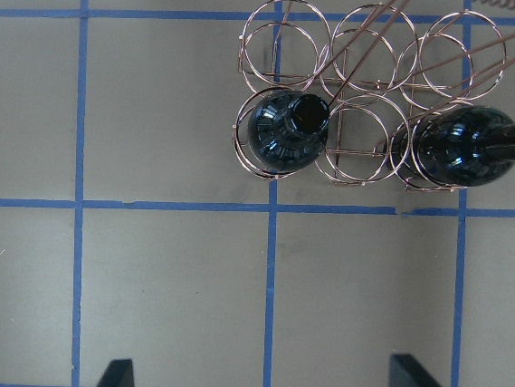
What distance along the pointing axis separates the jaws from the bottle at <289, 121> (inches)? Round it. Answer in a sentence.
The axial distance from the jaws to the bottle at <289, 121> is 5 in.
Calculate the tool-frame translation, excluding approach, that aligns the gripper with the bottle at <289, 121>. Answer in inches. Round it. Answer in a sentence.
To line the gripper up with the bottle at <289, 121> in its own frame, it should move 1 in to the right and 4 in up.
